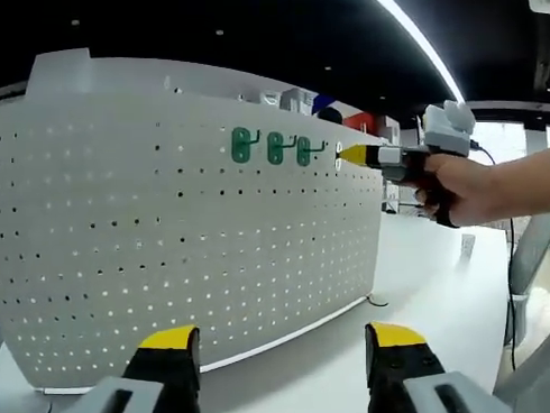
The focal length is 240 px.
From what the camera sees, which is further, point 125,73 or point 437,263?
point 125,73

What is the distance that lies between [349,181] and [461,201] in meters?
0.221

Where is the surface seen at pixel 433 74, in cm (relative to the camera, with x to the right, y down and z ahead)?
(255.9, -219.3, 278.6)

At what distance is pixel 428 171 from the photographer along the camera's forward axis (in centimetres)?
24.1

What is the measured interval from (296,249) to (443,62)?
10.939ft

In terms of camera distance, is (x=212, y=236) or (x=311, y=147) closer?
(x=212, y=236)

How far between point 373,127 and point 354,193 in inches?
174.53

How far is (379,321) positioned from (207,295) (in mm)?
347

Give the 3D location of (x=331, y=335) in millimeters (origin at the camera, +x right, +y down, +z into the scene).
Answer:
(102, 232, 378)

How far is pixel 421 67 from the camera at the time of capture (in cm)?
268.4

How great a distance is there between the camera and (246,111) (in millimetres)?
285

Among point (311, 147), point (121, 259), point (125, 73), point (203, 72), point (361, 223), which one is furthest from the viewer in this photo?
point (203, 72)

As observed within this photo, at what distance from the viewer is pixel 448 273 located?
0.599 metres

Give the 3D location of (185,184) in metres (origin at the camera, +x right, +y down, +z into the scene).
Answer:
(-0.100, -0.025, 0.253)

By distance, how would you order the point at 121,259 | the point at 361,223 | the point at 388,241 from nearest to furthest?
the point at 121,259, the point at 361,223, the point at 388,241

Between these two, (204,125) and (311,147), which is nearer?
(204,125)

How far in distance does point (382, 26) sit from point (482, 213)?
295.4 cm

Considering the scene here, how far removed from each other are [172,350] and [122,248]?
19.0 centimetres

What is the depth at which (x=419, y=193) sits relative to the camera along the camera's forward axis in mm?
276

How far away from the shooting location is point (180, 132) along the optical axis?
9.51 inches

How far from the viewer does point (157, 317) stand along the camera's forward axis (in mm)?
241

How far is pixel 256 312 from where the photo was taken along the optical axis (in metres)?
0.327

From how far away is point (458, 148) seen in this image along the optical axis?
219mm
